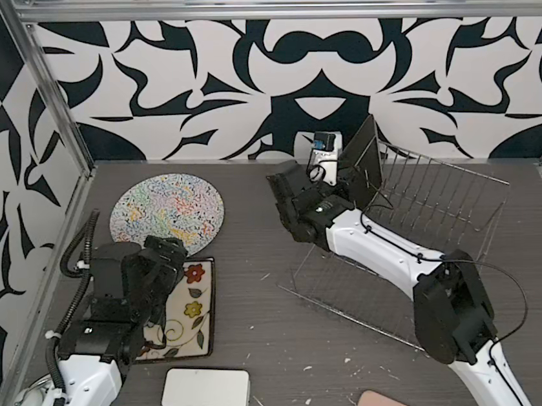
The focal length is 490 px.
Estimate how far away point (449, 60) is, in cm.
108.3
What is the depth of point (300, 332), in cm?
94.6
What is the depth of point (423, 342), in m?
0.66
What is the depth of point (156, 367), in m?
0.88
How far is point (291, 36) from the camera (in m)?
1.03
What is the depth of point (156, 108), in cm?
117.0
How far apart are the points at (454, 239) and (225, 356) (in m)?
0.55
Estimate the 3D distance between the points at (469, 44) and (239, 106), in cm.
52.6
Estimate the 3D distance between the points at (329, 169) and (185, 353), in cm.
42.1
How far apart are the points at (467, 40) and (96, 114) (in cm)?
86.5
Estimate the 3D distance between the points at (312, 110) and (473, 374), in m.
0.73
